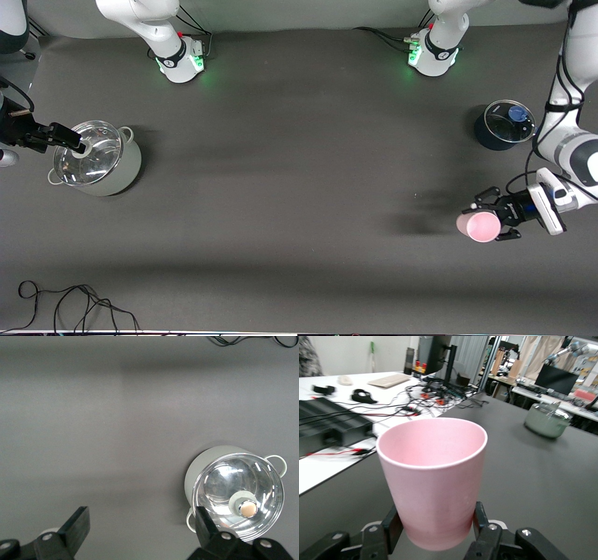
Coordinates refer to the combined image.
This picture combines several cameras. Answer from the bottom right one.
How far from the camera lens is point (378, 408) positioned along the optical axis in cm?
84.0

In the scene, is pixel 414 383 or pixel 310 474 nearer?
pixel 310 474

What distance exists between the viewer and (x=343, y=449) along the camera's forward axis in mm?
534

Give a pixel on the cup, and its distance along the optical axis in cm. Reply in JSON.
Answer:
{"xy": [434, 476], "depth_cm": 8.7}

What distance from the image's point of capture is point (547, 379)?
2628 millimetres

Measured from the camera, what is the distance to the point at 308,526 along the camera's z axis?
0.33 m

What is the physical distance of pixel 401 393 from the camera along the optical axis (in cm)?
111.0

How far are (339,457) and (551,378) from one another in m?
2.96

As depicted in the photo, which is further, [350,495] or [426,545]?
[350,495]

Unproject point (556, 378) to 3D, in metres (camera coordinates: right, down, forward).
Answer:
(1.543, -1.032, 2.594)

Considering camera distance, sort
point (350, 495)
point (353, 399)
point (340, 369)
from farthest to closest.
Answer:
point (340, 369) → point (353, 399) → point (350, 495)

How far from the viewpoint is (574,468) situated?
837 mm

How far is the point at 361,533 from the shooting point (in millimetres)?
118

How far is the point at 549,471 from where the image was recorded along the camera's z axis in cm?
74.8

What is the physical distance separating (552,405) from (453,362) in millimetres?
704

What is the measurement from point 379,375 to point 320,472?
1058mm

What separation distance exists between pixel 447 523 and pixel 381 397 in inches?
38.86

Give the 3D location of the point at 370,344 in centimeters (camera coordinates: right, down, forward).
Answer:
(-106.7, -142.6, 241.4)
